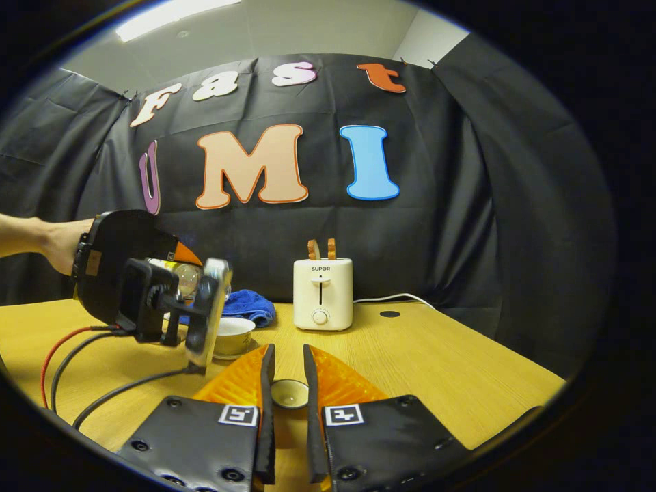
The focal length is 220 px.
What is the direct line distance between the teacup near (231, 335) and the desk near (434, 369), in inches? 12.1 inches
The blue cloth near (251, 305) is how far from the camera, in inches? 18.8 inches
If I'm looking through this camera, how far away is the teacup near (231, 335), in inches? 10.6 inches
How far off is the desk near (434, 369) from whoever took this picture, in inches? 9.6 inches
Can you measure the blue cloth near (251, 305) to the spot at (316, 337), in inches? 7.2 inches
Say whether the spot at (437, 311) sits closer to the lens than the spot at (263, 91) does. yes
